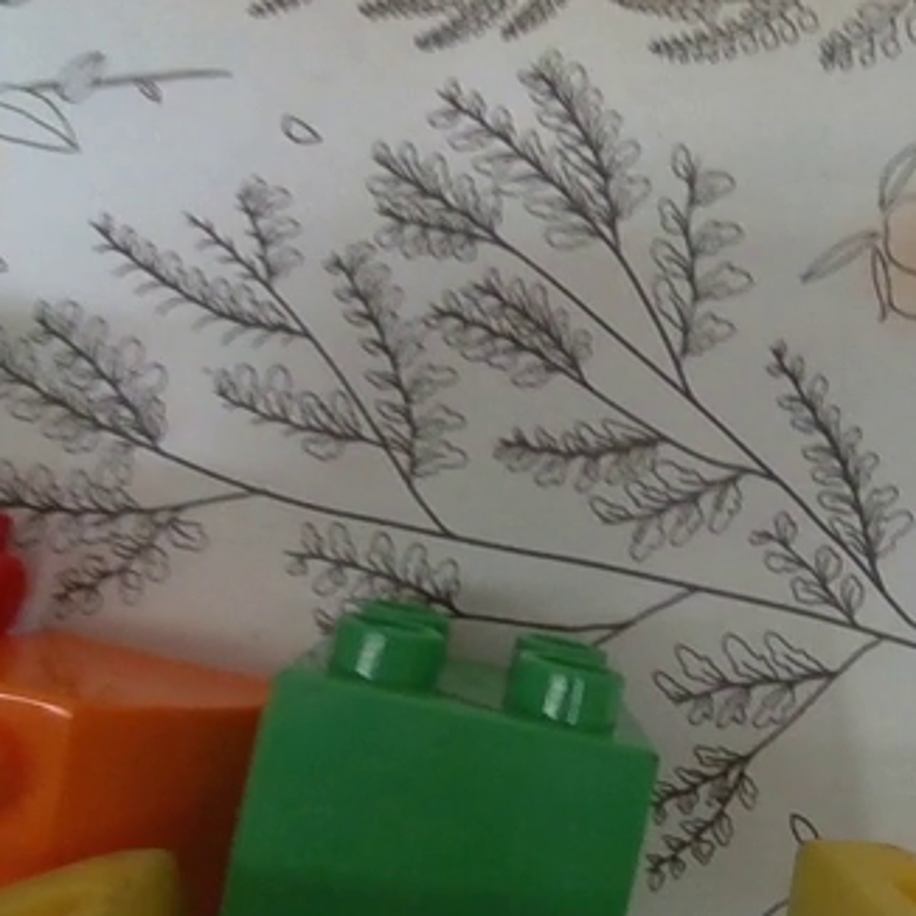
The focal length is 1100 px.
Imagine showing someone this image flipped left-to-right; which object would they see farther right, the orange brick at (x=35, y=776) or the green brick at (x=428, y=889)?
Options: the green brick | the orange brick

the orange brick

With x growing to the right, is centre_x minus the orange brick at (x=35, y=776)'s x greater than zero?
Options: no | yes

yes

